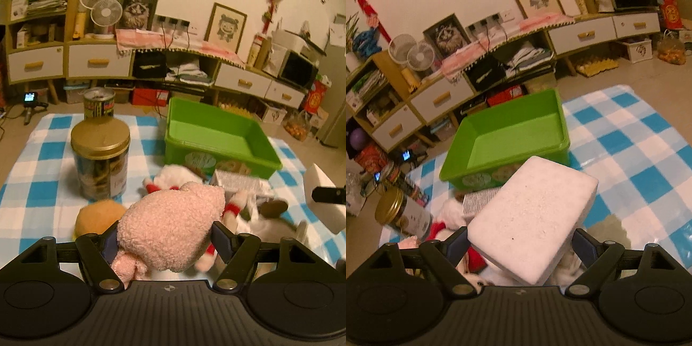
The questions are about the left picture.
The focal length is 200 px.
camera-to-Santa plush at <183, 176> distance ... 30.8 centimetres
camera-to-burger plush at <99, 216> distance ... 19.5 centimetres
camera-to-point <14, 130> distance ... 79.5 centimetres
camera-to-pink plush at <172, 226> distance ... 12.2 centimetres
